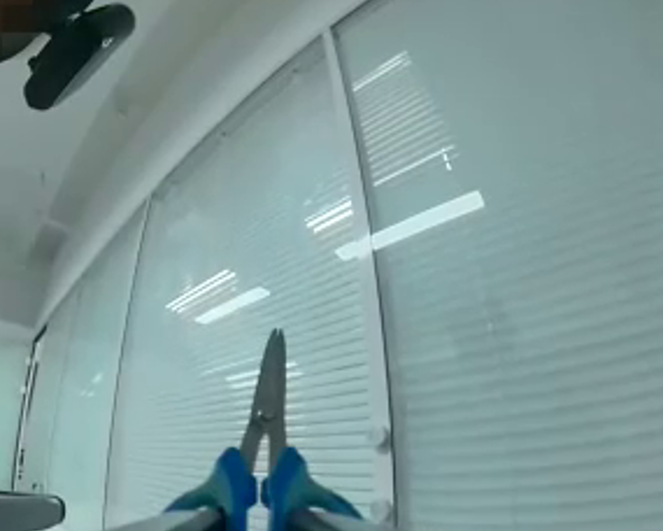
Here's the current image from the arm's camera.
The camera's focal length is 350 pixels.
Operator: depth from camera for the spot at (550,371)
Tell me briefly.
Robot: Roughly 42.0 cm from the viewpoint.
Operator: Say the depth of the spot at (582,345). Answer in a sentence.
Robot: The depth is 40.9 cm.
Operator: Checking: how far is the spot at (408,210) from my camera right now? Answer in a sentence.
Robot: The depth is 66.4 cm.
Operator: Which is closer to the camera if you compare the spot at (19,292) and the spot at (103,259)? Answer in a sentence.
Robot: The spot at (103,259) is closer.
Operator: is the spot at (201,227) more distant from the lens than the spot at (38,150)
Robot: no
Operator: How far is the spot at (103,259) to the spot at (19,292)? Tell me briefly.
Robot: About 260.3 cm, straight-line.
